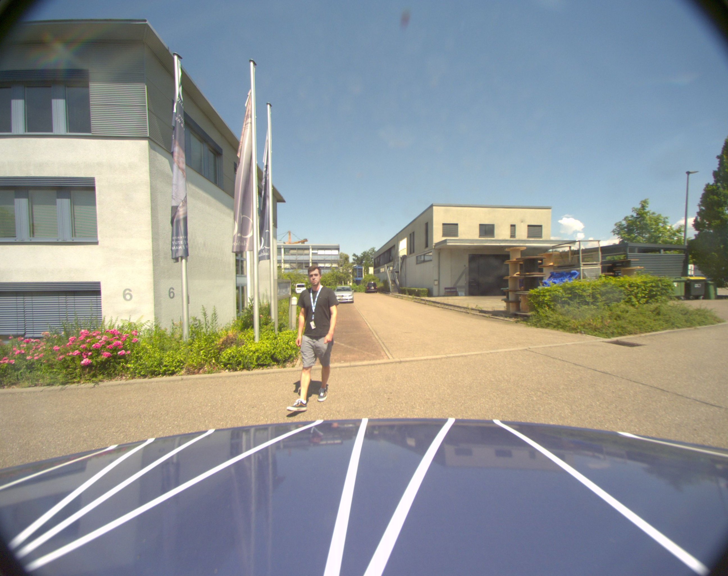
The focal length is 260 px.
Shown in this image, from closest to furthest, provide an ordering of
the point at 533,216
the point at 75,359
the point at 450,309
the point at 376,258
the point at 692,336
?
the point at 75,359 < the point at 692,336 < the point at 450,309 < the point at 533,216 < the point at 376,258

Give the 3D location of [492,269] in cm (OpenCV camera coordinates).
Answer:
(1304, -216, 2624)

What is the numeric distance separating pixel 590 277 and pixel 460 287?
52.9 feet

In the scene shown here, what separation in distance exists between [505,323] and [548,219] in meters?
22.4

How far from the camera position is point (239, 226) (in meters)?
5.65

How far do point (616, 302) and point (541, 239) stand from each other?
20.7 meters

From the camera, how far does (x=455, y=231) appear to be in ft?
83.1

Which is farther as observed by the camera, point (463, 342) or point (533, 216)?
point (533, 216)

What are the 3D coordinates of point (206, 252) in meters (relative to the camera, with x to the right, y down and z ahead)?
(-6.91, -1.64, 11.08)

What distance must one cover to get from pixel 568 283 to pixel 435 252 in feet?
52.3

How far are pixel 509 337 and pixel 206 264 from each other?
11.8 meters

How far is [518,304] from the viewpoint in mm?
10777

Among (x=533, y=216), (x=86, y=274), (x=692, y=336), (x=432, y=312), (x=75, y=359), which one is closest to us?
(x=75, y=359)

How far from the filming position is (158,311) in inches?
329

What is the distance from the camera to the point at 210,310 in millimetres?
11388

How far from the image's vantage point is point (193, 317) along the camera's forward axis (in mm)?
10125

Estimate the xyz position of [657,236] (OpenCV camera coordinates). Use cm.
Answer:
(2344, -438, 2050)

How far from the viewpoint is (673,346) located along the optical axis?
19.7 ft

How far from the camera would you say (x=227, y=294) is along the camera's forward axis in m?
12.9

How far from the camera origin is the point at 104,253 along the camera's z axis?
7897 millimetres

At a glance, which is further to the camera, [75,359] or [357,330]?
[357,330]

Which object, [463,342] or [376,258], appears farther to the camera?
[376,258]

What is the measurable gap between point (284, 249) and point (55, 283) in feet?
161
